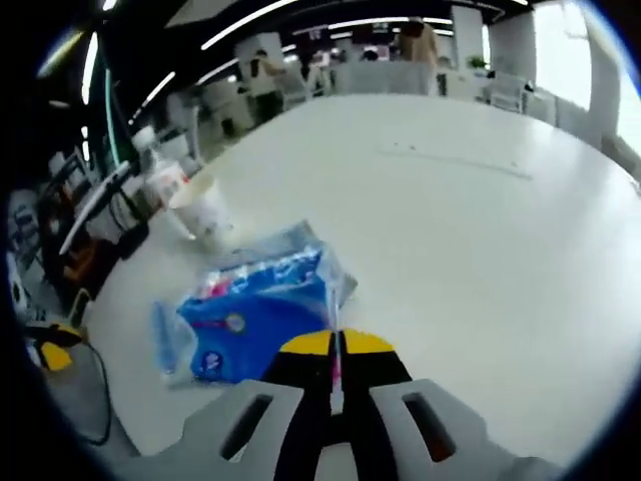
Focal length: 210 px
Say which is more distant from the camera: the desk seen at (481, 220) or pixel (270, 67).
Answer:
pixel (270, 67)
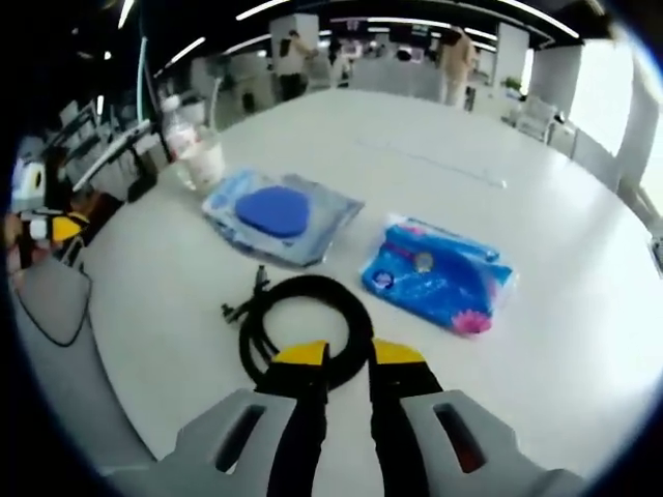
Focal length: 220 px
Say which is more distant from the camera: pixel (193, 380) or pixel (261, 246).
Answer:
pixel (261, 246)
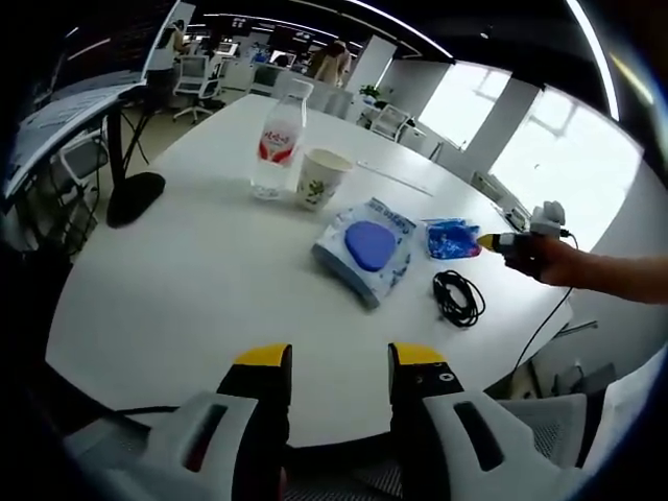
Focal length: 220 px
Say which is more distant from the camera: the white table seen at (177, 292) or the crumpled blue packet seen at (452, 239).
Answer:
the crumpled blue packet
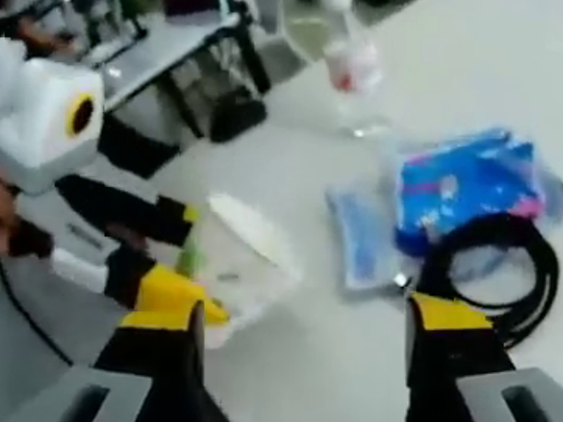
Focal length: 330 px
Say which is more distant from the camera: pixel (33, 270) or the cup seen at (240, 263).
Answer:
pixel (33, 270)
